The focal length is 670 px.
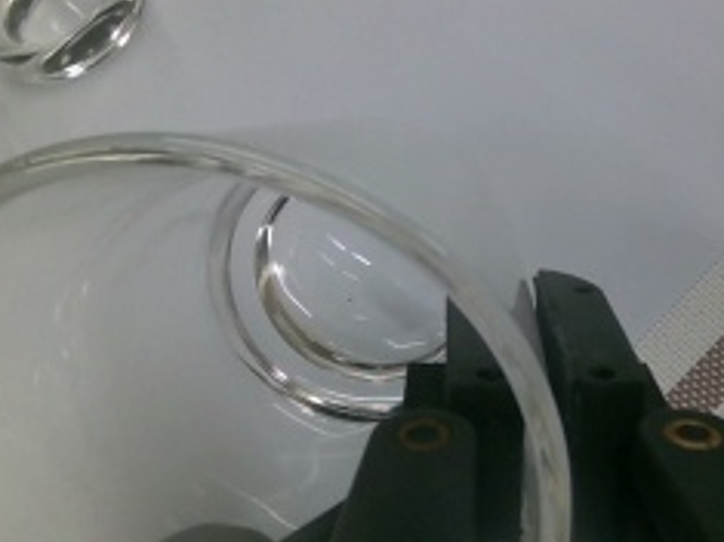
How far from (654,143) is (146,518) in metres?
0.171

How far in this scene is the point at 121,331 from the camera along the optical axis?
0.173 metres

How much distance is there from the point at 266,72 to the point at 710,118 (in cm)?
15.3

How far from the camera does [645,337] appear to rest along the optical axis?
175mm

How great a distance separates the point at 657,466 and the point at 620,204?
0.143m

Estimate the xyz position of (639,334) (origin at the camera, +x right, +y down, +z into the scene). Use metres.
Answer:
(0.077, 0.017, 0.176)

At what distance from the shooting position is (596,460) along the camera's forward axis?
0.244 ft

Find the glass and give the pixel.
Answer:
(118, 380)

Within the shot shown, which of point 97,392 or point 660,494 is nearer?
point 660,494

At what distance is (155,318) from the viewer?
174mm

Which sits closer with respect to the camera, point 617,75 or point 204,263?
point 204,263

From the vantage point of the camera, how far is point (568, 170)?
0.658 ft

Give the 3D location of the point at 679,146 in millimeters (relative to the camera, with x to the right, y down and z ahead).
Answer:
(96, -38, 192)

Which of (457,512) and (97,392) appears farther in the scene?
(97,392)

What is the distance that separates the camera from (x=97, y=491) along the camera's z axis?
157mm

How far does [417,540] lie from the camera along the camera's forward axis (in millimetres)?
56

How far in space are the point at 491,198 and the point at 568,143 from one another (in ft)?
0.099

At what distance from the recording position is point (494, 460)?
0.076m
